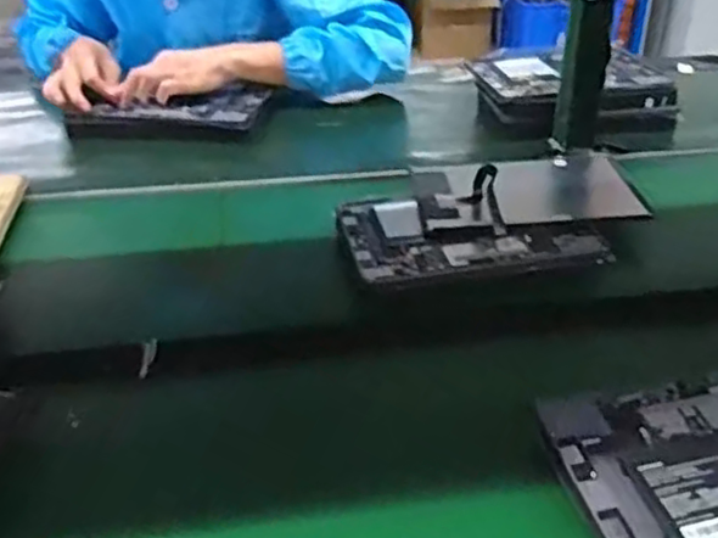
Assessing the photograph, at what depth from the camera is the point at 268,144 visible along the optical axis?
41.98 inches

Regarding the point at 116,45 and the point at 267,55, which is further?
the point at 116,45

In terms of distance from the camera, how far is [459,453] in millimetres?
874

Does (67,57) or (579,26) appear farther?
(67,57)

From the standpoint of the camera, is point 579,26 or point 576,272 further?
point 579,26

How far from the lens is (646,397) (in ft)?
1.988

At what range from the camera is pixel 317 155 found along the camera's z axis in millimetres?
1104

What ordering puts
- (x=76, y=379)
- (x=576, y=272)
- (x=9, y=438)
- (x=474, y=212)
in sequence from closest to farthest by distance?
1. (x=9, y=438)
2. (x=76, y=379)
3. (x=576, y=272)
4. (x=474, y=212)

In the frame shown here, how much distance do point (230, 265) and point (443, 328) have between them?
24.4 cm

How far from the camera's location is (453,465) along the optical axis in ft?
2.868

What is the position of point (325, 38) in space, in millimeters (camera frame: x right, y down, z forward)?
(-44, -322, 1150)

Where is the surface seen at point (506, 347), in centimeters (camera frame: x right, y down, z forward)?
(15.8, 8.4, 83.7)

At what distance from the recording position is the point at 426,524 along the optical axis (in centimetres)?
54.5

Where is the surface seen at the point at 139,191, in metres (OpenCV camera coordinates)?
(-0.263, -0.092, 1.000)

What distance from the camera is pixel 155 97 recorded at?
1106mm

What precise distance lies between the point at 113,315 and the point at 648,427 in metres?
0.566

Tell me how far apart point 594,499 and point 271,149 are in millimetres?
679

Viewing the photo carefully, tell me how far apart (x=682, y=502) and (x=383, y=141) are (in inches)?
31.05

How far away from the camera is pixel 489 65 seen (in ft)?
3.711

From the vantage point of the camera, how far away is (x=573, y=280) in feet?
2.546

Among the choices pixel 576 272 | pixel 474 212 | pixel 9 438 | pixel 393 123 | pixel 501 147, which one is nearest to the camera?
pixel 9 438

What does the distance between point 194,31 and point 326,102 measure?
243mm

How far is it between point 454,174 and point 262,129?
296 mm
